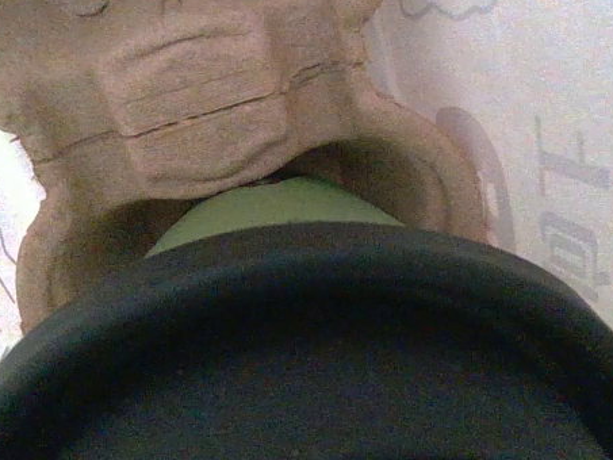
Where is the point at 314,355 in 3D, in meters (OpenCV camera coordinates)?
(0.001, 0.013, 0.053)

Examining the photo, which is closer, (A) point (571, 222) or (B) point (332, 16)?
(B) point (332, 16)

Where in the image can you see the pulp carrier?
(198, 80)

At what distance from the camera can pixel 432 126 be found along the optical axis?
0.477 feet

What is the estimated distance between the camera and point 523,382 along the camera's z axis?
5.7cm

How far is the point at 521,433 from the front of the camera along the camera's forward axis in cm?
5.1

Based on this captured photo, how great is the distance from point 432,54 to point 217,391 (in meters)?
0.12

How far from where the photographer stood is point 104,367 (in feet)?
0.20

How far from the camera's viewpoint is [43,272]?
138mm

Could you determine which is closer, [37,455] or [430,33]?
[37,455]

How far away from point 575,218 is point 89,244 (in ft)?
0.47

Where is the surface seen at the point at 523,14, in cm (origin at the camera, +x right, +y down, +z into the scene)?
(5.7, -5.7, 14.0)

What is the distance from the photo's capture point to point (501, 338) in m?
0.06

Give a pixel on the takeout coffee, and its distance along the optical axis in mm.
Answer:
(294, 375), 51 mm

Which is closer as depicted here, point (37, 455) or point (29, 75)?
point (37, 455)

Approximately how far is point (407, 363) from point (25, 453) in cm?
4.7

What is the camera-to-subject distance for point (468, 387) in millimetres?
53

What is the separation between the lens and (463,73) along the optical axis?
0.14m

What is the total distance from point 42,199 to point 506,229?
135 millimetres
